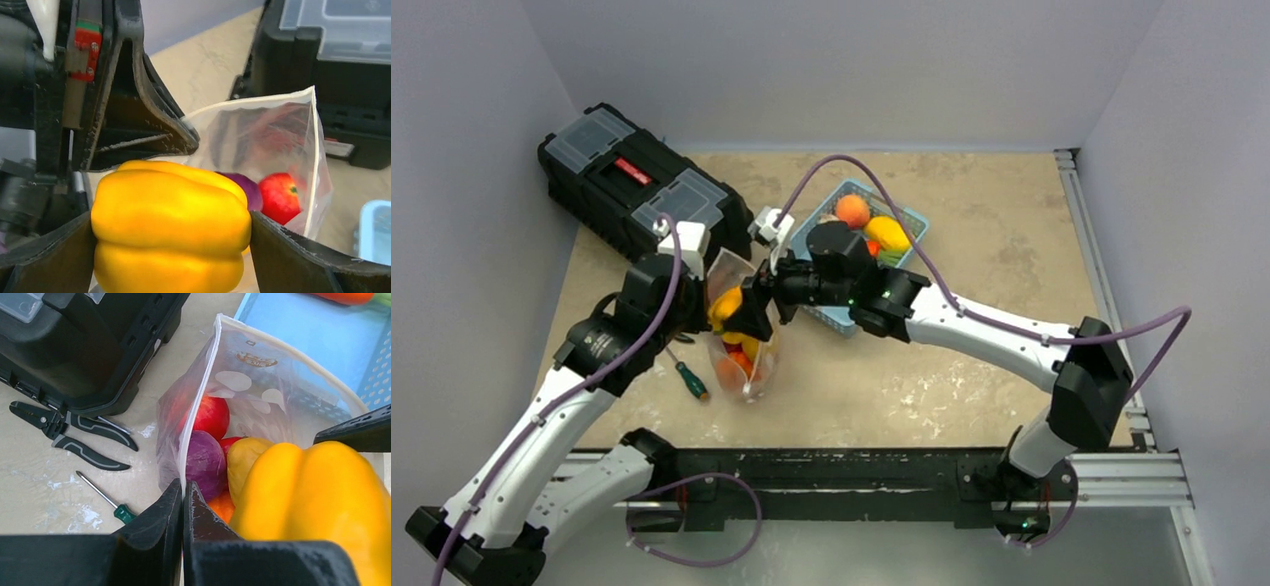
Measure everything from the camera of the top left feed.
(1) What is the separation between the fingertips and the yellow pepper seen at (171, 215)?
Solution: The fingertips are 0.038 m from the yellow pepper seen at (171, 215).
